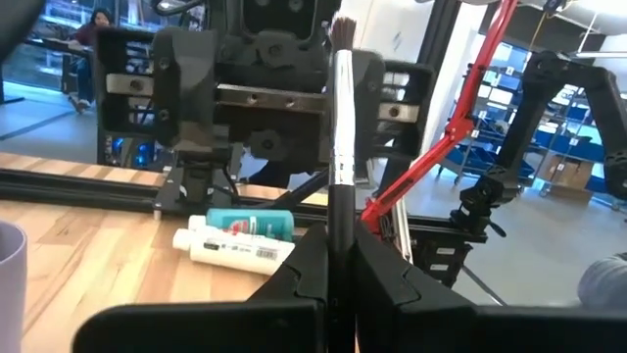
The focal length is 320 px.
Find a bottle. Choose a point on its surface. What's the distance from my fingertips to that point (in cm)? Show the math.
Where the fingertips would meet: at (345, 235), depth: about 11.0 cm
Bottle: at (258, 222), depth: about 50.2 cm
Forward = object depth - fingertip depth = 50.2 - 11.0 = 39.2 cm
Right of the fingertips: about -10.1 cm
Down from the fingertips: about 4.8 cm
Distance = sqrt(forward^2 + right^2 + down^2) = sqrt(39.2^2 + (-10.1)^2 + 4.8^2) = 40.8 cm
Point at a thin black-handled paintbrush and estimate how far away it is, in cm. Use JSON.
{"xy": [340, 212], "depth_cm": 9.0}
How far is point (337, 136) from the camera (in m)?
0.10
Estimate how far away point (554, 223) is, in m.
4.21
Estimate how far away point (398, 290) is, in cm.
6.3
